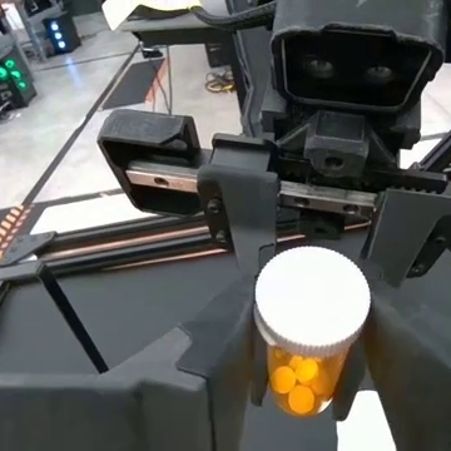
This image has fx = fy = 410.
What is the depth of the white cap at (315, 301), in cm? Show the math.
Actual size ~ 2.6 cm
Edge pixels: (256, 301), (370, 301)
Size in pixels = 370 - 256 = 114 px
Depth = focal length * actual size / size in pixels = 410 * 2.6 / 114 = 9.4 cm
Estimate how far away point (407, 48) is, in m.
0.12
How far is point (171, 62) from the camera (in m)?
4.55
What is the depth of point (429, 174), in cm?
15.6
